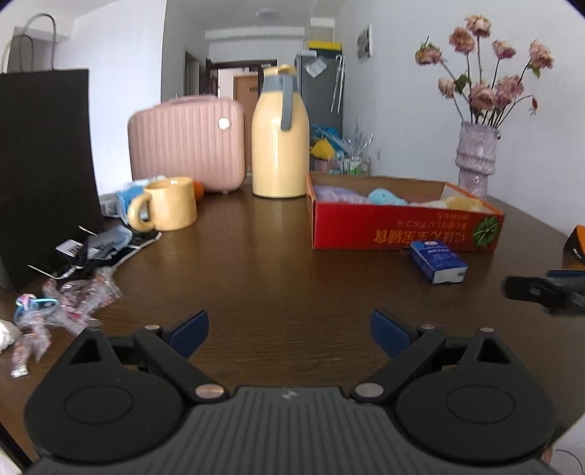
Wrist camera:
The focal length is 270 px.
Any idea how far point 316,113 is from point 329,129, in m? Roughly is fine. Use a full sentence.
Going straight from point 316,113 to point 329,129 covers 0.46 m.
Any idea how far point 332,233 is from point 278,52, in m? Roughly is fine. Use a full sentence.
Going straight from point 332,233 to point 278,52 covers 4.85 m.
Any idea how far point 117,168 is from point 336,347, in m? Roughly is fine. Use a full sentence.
Going straight from point 117,168 to point 336,347 covers 3.16 m.
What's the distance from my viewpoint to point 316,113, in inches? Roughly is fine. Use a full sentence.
In camera coordinates, point 316,113 has a depth of 116 in.
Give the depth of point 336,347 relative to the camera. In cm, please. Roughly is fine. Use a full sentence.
Looking through the camera, point 336,347 is about 22 cm away.
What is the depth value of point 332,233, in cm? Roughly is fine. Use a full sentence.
Point 332,233 has a depth from the camera of 37 cm.
